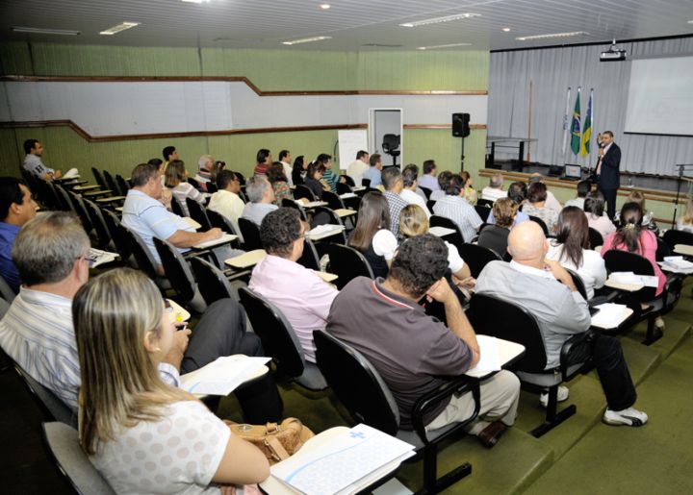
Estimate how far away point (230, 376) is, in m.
1.930
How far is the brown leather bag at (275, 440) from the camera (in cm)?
181.8
